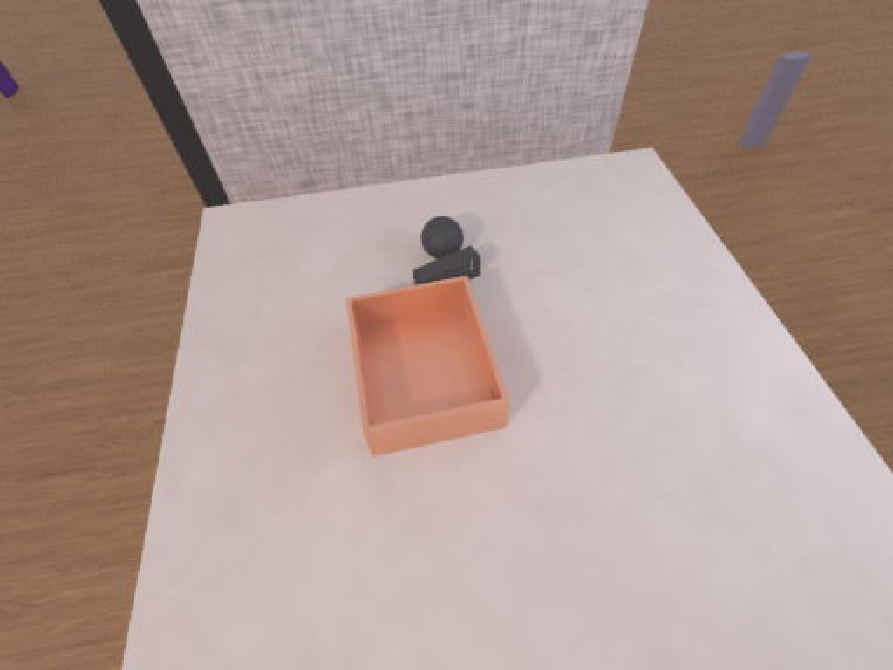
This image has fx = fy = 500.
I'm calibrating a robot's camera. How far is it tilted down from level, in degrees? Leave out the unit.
53

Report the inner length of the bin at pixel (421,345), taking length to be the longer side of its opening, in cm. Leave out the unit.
16

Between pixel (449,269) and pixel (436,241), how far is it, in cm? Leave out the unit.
4

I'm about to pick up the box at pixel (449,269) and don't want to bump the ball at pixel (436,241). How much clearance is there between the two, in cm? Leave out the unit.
1

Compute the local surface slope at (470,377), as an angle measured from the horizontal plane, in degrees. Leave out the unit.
0

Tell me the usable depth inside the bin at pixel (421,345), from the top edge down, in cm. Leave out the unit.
5

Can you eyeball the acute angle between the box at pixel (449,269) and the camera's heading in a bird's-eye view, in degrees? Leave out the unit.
63

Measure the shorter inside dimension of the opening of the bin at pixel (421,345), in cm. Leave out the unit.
13

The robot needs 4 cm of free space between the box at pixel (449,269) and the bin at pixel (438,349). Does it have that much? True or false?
False

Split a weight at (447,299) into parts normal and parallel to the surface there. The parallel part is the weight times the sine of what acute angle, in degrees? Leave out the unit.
90

